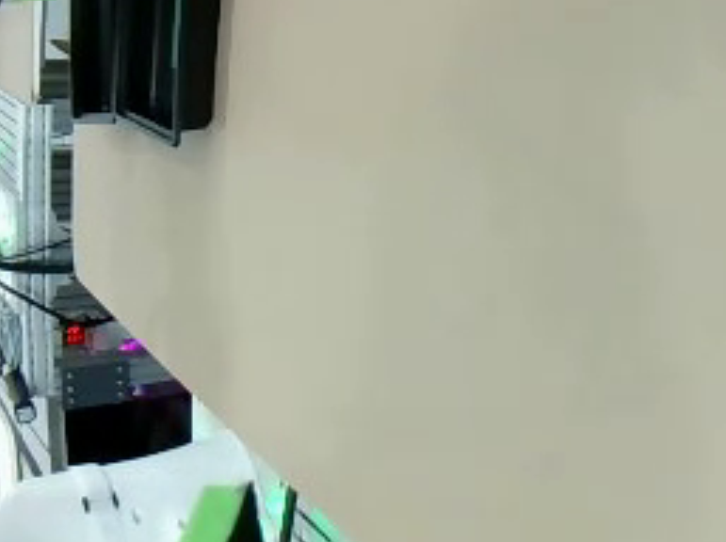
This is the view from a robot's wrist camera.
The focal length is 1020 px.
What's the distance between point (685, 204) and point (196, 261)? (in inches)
17.8 inches
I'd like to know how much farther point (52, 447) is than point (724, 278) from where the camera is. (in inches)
68.5 inches
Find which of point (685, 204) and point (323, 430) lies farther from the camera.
point (323, 430)
